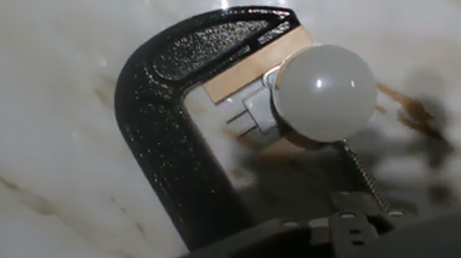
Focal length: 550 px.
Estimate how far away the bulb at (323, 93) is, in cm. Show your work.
Physical size: about 5.0 cm
Edges: (273, 93), (375, 93)
Size in the image = 375 - 273 = 102 px
Distance from the camera = focal length * physical size / size in the image = 550 * 5.0 / 102 = 27.0 cm
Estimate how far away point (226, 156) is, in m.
0.376
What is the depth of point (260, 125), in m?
0.366
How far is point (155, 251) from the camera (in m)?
0.378
